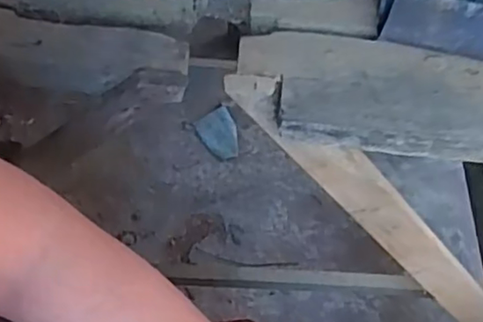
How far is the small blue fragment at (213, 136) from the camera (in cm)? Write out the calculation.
Opposite edges: (207, 113), (236, 157)
True size ≈ 11.1 cm
Size in the image = √((236 − 207)² + (157 − 113)²) = 53 px
Focal length ≈ 600 px
Depth = focal length × true size / size in the image = 600 × 11.1 / 53 = 125.7 cm
